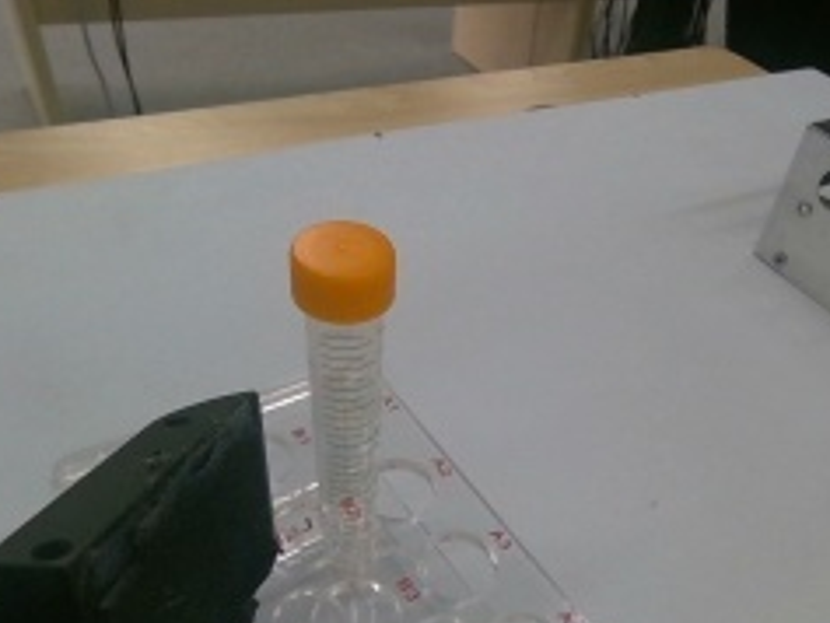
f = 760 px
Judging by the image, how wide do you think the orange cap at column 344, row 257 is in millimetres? 19 mm
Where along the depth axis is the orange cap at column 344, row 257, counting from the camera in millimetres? 148 mm
